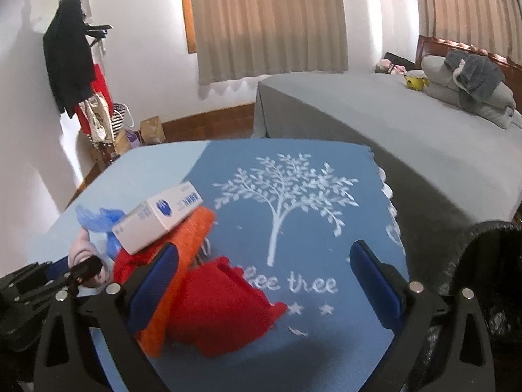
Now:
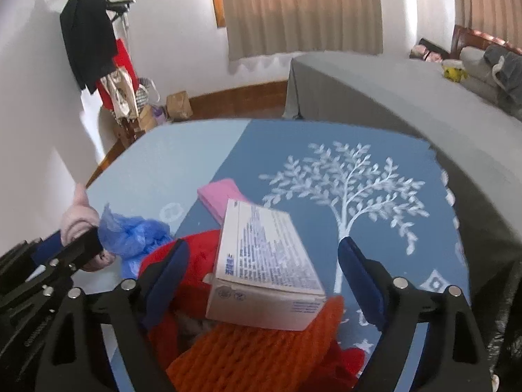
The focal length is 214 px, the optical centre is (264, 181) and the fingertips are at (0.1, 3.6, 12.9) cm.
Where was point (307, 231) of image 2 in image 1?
[247, 223]
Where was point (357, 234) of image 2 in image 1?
[289, 223]
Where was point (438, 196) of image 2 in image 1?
[373, 190]
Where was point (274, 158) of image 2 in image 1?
[227, 169]
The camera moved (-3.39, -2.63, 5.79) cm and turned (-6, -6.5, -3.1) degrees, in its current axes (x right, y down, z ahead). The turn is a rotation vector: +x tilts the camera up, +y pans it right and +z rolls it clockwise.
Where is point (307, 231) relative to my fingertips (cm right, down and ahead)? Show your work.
Match in image 1: (247, 223)
Lens distortion: small
Without the rotation = (247, 223) rotated by (6, 6.5, 3.1) degrees = (270, 200)
Shift in x = 270 - 307 = -37 px
Pixels from centre = 270 - 264 = 6 px
Depth = (focal length × move right - pixels from centre × move ahead) / shift = (214 × (-3.39) - 6 × 5.79) / (-37) = (-725.46 - 34.74) / (-37) = -760.2 / (-37) = 20.5 cm
Right of the camera ≈ 4.3 cm
Down from the camera ≈ 4.9 cm
Offset = (right, down, depth) - fingertips = (4.3, 4.9, 20.5) - (0.1, 3.6, 12.9) = (4.2, 1.3, 7.6) cm
Between the fingers? no
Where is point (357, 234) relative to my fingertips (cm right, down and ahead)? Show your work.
Match in image 1: (289, 223)
Lens distortion: too large to triangulate
Estimated depth ≈ 18.7 cm
Right of the camera ≈ 8.9 cm
Down from the camera ≈ 5.1 cm
Offset = (right, down, depth) - fingertips = (8.9, 5.1, 18.7) - (0.1, 3.6, 12.9) = (8.8, 1.5, 5.8) cm
Between the fingers? no
